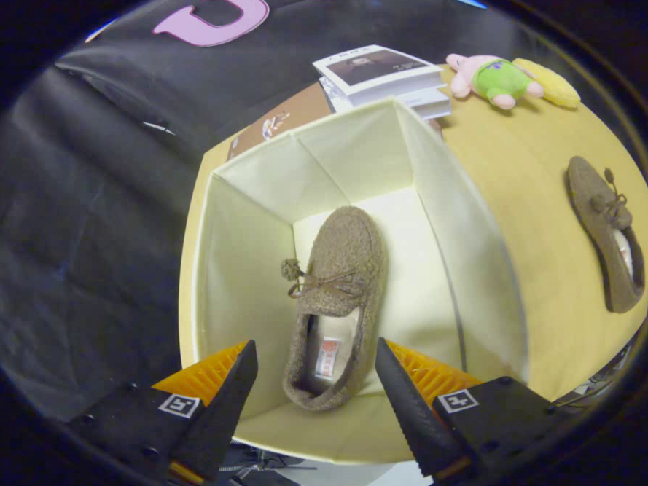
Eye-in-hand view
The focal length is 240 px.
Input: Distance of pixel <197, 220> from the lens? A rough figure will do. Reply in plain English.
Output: The depth is 54 cm.
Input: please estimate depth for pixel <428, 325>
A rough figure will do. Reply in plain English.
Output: Pixel <428, 325> sits about 23 cm away.
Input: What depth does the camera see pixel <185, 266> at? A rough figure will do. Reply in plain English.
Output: About 49 cm.
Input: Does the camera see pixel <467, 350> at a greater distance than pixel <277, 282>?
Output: no
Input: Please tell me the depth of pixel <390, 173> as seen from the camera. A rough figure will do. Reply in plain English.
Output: 27 cm from the camera.
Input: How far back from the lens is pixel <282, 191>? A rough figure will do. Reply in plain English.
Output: The camera is 28 cm from pixel <282, 191>.
